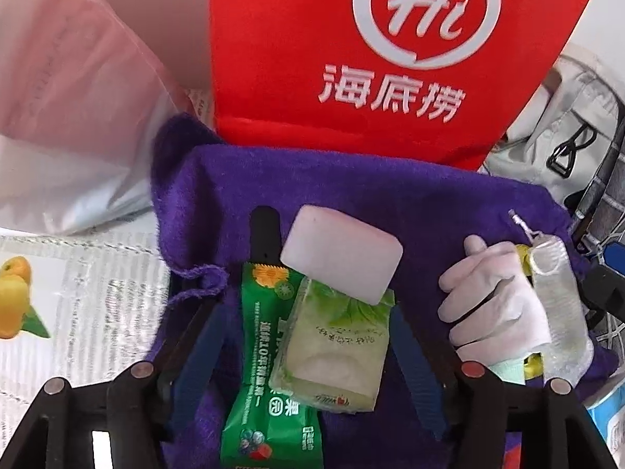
the white sponge end-to-end length = 0.05 metres
estimated 3D distance, the white sponge near (334, 249) to the purple cloth bag near (209, 185) = 0.11 metres
the white sponge width, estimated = 0.03 metres
the white sponge camera depth = 0.14 metres
